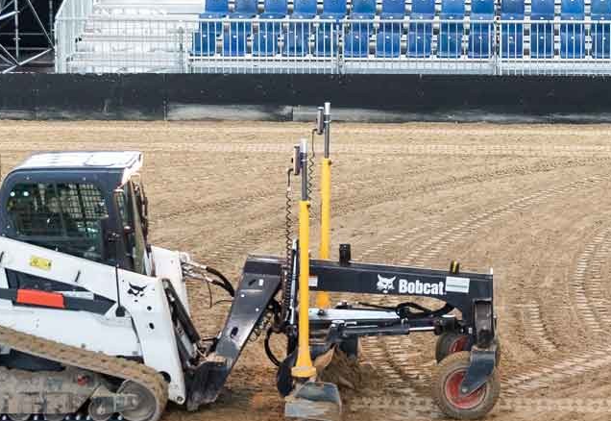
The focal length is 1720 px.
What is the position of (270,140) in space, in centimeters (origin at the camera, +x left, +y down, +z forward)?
(50, -100, 2462)

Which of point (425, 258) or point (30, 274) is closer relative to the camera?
point (30, 274)

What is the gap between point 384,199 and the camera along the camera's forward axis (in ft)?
67.0

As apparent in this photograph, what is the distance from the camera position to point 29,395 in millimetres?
11660

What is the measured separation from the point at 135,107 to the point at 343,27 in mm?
4054

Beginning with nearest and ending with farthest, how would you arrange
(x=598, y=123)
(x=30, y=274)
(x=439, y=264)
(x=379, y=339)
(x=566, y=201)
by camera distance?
1. (x=30, y=274)
2. (x=379, y=339)
3. (x=439, y=264)
4. (x=566, y=201)
5. (x=598, y=123)

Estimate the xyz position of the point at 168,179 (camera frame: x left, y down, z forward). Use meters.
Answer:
(1.72, -0.39, 21.57)

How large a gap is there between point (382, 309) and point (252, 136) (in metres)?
12.3

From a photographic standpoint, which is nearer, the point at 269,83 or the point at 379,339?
the point at 379,339

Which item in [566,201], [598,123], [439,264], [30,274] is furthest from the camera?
[598,123]

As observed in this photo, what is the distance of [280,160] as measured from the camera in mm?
22801

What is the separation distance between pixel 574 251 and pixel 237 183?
510cm

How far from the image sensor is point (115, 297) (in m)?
11.7

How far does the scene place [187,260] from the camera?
13.0 metres

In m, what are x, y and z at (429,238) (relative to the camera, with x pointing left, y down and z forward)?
(-1.32, 0.30, 18.28)

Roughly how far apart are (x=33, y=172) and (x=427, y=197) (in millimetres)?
9450

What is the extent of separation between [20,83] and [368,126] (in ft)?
17.9

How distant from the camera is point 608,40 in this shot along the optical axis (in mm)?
28381

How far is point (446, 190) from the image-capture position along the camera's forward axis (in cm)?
2094

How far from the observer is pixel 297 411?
11.6 metres

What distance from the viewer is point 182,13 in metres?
31.0

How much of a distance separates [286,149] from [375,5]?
7395mm

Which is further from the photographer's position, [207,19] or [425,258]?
[207,19]
